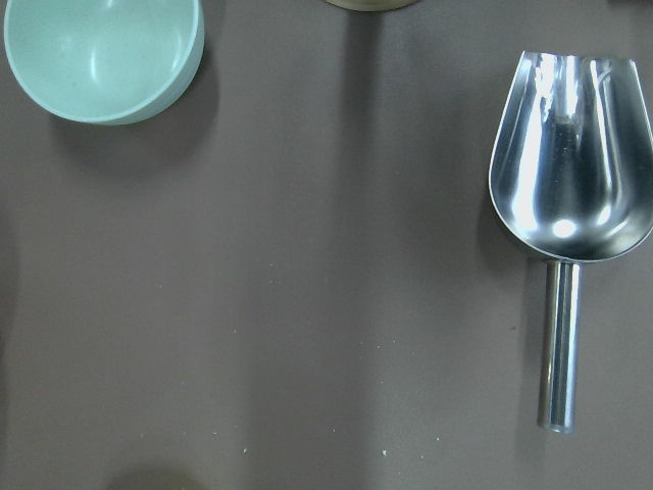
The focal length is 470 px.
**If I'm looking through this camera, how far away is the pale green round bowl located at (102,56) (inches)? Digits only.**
13.9

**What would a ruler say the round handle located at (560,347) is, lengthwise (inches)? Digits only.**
3.7

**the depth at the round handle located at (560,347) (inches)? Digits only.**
10.4

